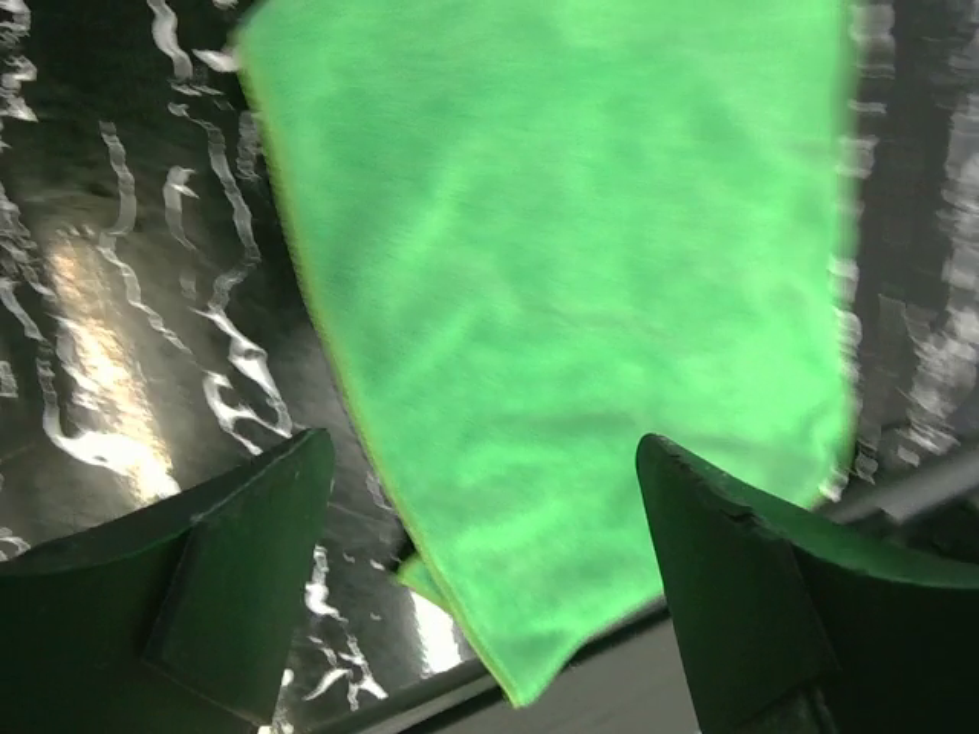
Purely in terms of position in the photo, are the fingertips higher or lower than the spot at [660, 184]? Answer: In the photo, the fingertips appear lower than the spot at [660, 184].
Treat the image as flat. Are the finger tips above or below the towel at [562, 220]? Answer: The finger tips appear below the towel at [562, 220] in the image.
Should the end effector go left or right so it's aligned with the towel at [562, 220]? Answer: The towel? right.
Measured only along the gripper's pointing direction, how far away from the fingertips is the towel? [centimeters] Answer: The towel: 14.7 centimeters.
